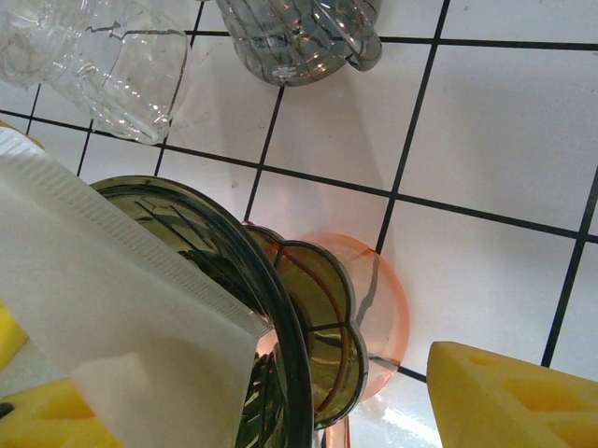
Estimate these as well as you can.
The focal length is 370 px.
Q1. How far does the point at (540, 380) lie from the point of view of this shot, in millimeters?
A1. About 69 mm.

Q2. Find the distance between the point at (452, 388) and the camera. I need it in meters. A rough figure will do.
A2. About 0.08 m.

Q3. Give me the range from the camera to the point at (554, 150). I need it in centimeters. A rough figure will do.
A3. About 20 cm.

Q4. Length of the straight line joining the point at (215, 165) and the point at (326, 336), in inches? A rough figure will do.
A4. About 7 in.

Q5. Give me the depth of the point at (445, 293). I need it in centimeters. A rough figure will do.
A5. About 21 cm.

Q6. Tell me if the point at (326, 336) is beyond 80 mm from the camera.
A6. Yes.

